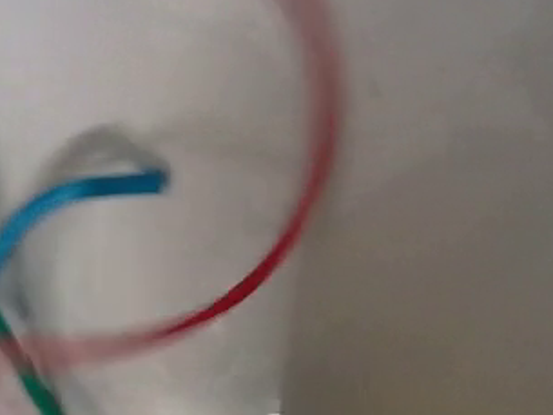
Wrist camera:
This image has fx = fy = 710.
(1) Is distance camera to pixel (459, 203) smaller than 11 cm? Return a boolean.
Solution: true
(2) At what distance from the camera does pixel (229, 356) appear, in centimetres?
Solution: It's about 9.9 cm away.
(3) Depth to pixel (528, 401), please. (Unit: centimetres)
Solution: Close to 8.2 cm.
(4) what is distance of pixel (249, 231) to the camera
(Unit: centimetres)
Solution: Estimated at 9.2 cm.
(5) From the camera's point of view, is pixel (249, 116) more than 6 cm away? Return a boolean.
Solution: true
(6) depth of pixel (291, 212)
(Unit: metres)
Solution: That's 0.089 m.
